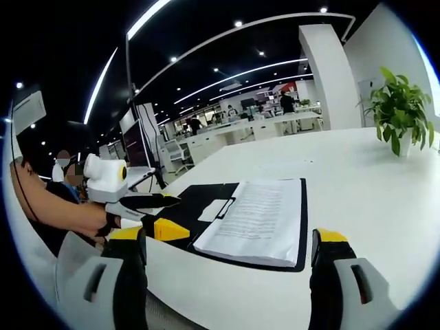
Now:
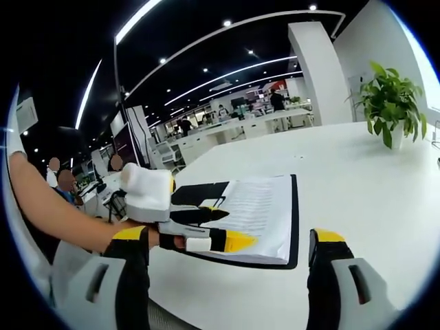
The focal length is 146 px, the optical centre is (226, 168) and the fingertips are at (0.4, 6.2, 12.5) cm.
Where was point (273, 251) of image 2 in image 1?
[282, 254]
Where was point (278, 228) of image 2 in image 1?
[287, 231]
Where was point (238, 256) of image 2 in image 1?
[247, 258]
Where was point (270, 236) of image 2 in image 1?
[279, 239]
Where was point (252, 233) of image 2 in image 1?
[262, 235]
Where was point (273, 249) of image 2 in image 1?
[282, 251]
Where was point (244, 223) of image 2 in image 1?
[254, 225]
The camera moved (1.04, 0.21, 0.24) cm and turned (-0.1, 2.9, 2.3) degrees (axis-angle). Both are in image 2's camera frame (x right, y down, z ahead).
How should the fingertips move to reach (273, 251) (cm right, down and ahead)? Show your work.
Match in image 1: (282, 254)
Lens distortion: too large to triangulate
Depth by eye ~ 20.2 cm
Right of the camera ~ 7.9 cm
Down from the camera ~ 13.8 cm
Offset = (right, down, depth) - fingertips = (7.9, 13.8, 20.2) - (0.4, 6.2, 12.5) = (7.5, 7.6, 7.7) cm
If I closed now, would that point be between the fingertips? no
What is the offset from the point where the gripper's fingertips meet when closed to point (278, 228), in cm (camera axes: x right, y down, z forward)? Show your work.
Match in image 1: (287, 231)
Lens distortion: too large to triangulate
Depth by eye ~ 25.0 cm
Right of the camera ~ 10.1 cm
Down from the camera ~ 11.6 cm
Offset = (right, down, depth) - fingertips = (10.1, 11.6, 25.0) - (0.4, 6.2, 12.5) = (9.7, 5.4, 12.5) cm
If I closed now, would that point be between the fingertips? no
